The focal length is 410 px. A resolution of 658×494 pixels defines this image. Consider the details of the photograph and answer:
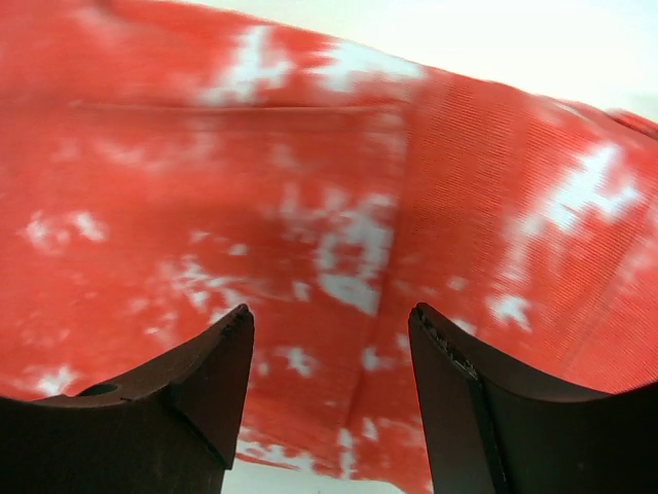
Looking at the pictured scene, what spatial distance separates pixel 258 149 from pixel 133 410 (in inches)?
4.65

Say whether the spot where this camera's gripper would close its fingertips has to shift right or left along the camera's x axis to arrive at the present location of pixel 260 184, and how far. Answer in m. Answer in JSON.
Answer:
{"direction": "left", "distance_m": 0.028}

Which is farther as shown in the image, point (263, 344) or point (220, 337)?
point (263, 344)

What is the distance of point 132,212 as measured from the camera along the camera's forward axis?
17.3 cm

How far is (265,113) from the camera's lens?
155 mm

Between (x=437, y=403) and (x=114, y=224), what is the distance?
0.15 meters

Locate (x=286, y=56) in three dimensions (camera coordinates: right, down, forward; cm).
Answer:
(-1.8, -7.2, 15.0)

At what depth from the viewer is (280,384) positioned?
186mm

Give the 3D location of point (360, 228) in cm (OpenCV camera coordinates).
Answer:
(1.0, -0.8, 16.1)

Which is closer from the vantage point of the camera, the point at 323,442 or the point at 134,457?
the point at 134,457

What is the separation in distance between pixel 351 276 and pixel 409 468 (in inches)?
3.68

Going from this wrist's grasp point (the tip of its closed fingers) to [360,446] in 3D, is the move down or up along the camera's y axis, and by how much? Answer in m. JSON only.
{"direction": "down", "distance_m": 0.067}

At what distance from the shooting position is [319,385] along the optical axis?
0.601ft

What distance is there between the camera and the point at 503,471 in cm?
6.7

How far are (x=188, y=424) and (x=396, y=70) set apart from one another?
0.13m

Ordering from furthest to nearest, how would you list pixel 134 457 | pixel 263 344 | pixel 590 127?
1. pixel 263 344
2. pixel 590 127
3. pixel 134 457

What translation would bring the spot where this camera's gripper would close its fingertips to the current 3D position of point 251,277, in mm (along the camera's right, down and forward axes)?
(-34, -11, 26)

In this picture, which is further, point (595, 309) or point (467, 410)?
point (595, 309)

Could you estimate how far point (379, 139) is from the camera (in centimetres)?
15.1

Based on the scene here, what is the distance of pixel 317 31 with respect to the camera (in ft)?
0.50

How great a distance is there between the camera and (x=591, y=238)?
0.14m

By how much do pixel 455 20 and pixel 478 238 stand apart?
3.18 inches

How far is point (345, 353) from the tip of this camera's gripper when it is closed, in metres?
0.04

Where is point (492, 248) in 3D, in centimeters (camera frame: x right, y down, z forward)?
(6.0, 0.0, 15.2)

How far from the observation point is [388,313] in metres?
0.17

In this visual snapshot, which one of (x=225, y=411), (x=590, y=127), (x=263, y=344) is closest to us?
(x=225, y=411)

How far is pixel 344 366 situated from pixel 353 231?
0.06 m
